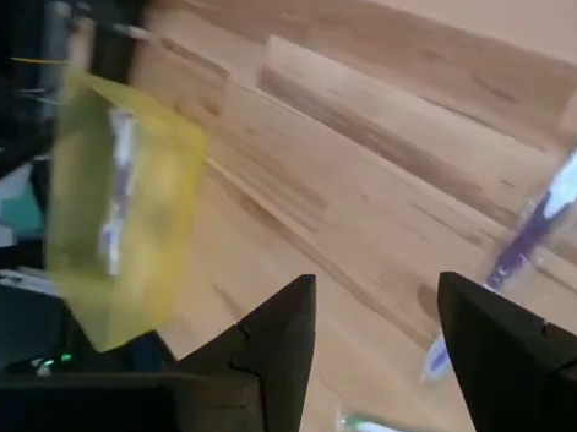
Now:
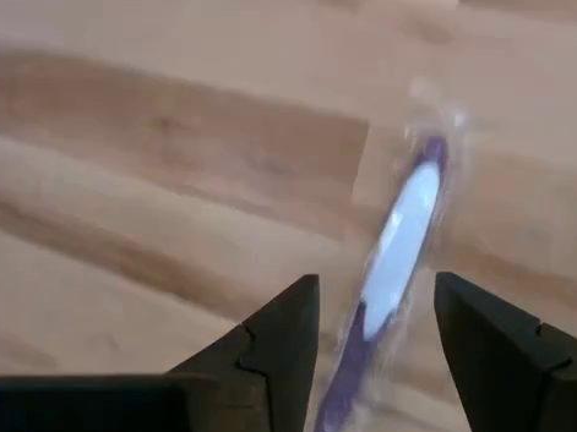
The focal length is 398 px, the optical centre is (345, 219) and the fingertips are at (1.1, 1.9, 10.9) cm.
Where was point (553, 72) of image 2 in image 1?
out of view
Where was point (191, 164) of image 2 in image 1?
[443, 85]
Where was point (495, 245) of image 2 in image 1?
out of view
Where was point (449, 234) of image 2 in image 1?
out of view
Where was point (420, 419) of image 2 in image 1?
[569, 282]
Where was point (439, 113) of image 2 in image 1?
out of view
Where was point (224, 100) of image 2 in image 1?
[481, 43]
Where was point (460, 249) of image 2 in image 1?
out of view
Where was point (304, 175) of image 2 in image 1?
[525, 102]
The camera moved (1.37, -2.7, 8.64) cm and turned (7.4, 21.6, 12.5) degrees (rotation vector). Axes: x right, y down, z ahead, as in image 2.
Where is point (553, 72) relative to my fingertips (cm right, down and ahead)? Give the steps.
Same point in image 1: out of view, so can't triangulate
Estimated depth ≈ 12.3 cm
Right of the camera = (x − centre x) × depth / focal length = (553 − 345) × 12.3 / 398 = 6.4 cm
Down from the camera = (y − centre y) × depth / focal length = (72 − 219) × 12.3 / 398 = -4.5 cm
From the fingertips = (right, down, depth) − fingertips = (6.4, -4.5, 12.3) − (1.1, 1.9, 10.9) = (5.3, -6.4, 1.4) cm
If I closed now, would that point be between the fingertips? no
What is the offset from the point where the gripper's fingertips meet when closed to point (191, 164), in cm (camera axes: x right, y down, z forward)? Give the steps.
Same point in image 1: (443, 85)
Lens distortion: small
Corrected for the turn = (443, 85) rotated by (-7.4, -21.6, -12.5) degrees = (266, 140)
Parallax in x = 266 − 191 = 75 px
Pixels from centre = 266 − 345 = -79 px
Depth = (focal length × move right − pixels from centre × move ahead) / parallax = (398 × 1.37 − (-79) × 8.64) / 75 = (545.26 − (-682.56)) / 75 = 1227.82 / 75 = 16.4 cm
Right of the camera = (x − centre x) × depth / focal length = (191 − 345) × 16.4 / 398 = -6.3 cm
Down from the camera = (y − centre y) × depth / focal length = (164 − 219) × 16.4 / 398 = -2.3 cm
From the fingertips = (right, down, depth) − fingertips = (-6.3, -2.3, 16.4) − (1.1, 1.9, 10.9) = (-7.4, -4.2, 5.5) cm
If I closed now, would that point be between the fingertips? no
